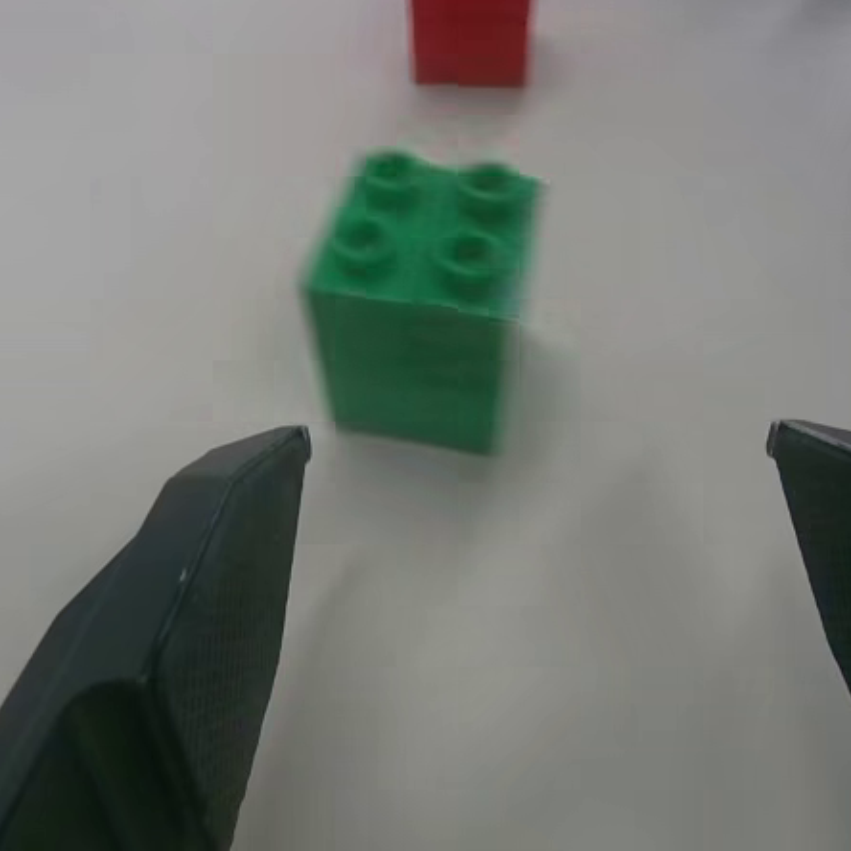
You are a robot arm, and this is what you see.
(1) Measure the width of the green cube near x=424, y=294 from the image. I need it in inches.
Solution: About 1.2 inches.
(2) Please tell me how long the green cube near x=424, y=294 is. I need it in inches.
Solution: About 1.8 inches.
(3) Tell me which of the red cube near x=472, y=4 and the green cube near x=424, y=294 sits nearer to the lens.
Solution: The green cube.
